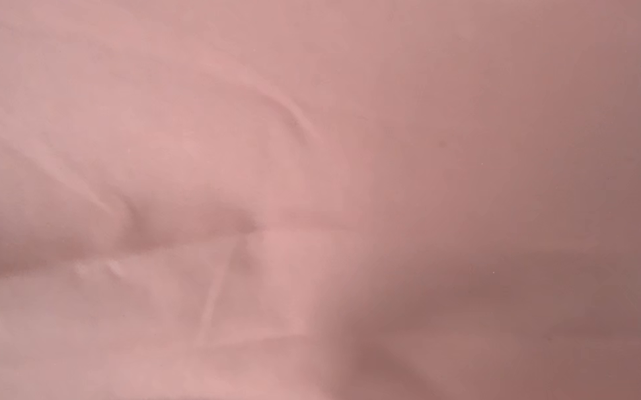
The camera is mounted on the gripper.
Find the depth of the point at (458, 281). I need it in cm. 11.4 centimeters
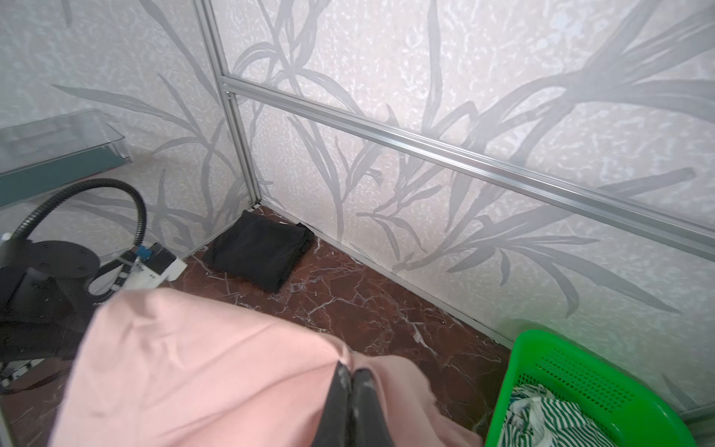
Find the depth of the point at (330, 66). I need it in cm. 51.9 centimeters
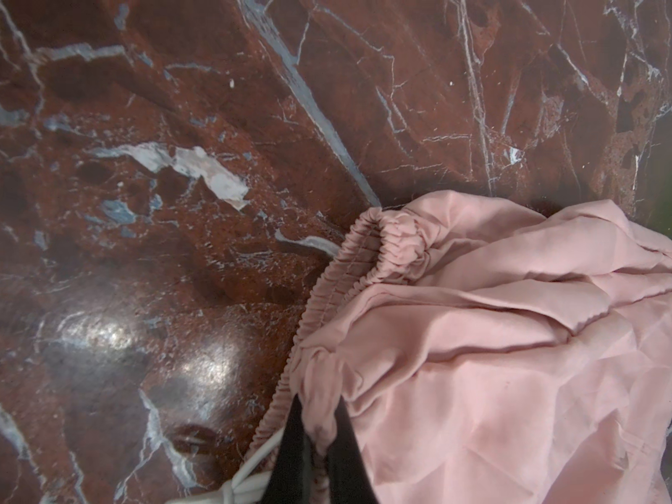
Find the depth of the point at (122, 376). I need it in cm. 11.5 centimeters
